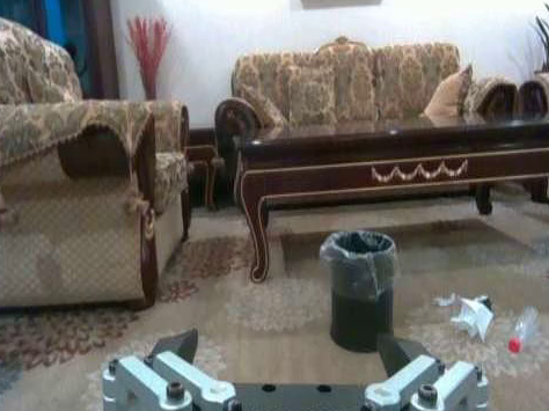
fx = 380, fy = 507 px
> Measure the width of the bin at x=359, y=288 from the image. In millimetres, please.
It measures about 202 millimetres.
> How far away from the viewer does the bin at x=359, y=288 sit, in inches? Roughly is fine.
Somewhere near 47 inches.
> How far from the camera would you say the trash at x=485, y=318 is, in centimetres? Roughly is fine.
Roughly 125 centimetres.
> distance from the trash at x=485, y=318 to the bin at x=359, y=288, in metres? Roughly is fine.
I'd say 0.45 metres.
